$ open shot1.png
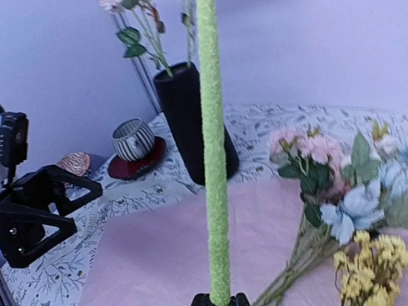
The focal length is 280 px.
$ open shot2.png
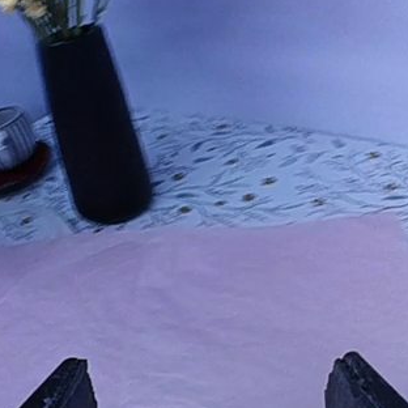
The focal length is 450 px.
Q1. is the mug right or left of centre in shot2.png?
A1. left

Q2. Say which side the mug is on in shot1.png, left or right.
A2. left

